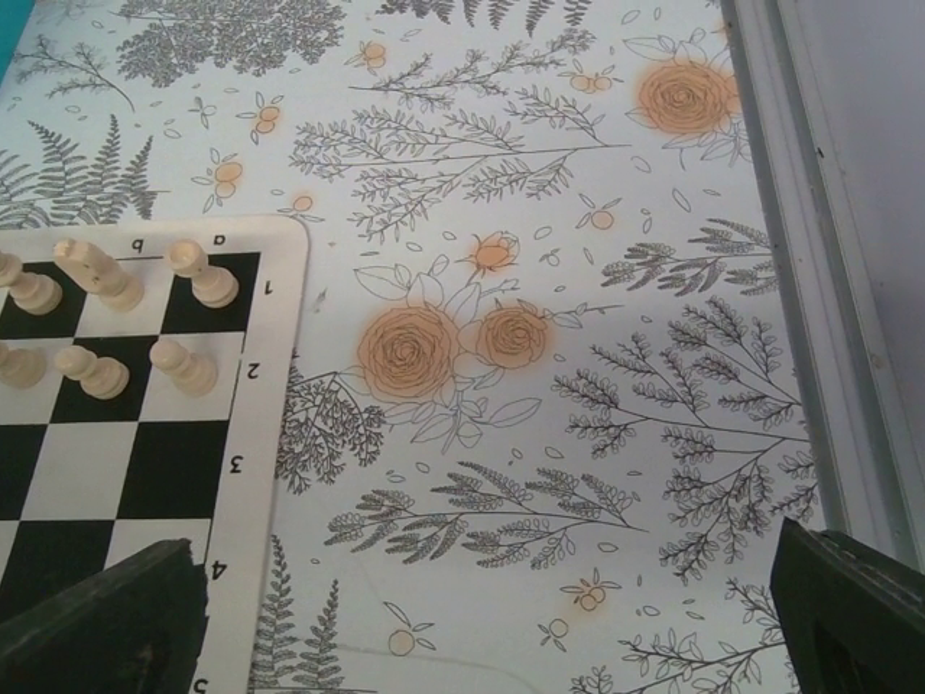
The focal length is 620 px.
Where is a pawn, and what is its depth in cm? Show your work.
Pixel: (190, 367)
Endpoints: (150, 352), (212, 384)
Apparent span = √((212 - 150)² + (384 - 352)²) = 70 px
Real span ≈ 2.6 cm
Distance from the camera = focal length × real span / apparent span = 620 × 2.6 / 70 = 23.0 cm
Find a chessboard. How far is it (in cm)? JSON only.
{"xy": [36, 477], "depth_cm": 23.3}
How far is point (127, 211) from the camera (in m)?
0.281
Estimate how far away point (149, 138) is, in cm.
29.8
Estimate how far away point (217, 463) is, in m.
0.230
